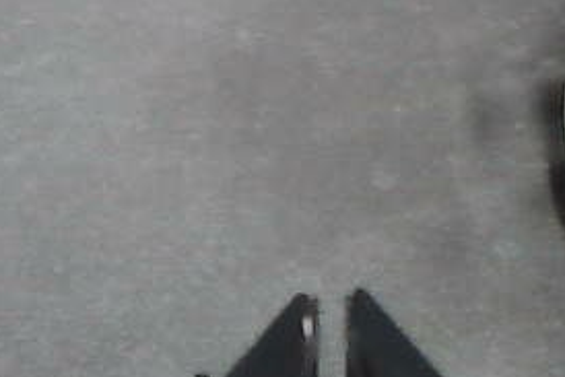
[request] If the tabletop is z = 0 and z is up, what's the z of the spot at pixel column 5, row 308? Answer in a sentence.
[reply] It's 0.000 m up.
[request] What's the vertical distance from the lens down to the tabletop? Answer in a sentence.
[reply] The camera is at 0.209 m.
